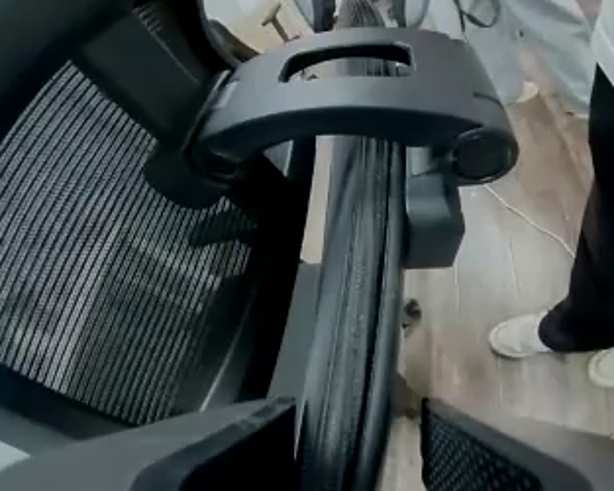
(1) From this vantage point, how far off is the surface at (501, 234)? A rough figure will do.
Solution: Somewhere near 82cm.
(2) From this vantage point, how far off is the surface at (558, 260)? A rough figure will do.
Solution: Somewhere near 67cm.
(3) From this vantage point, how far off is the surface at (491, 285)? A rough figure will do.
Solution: Somewhere near 77cm.
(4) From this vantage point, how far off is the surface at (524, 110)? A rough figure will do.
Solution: Somewhere near 97cm.
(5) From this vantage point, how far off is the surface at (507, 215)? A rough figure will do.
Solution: Somewhere near 84cm.
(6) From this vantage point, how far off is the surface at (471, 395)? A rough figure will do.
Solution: Somewhere near 66cm.
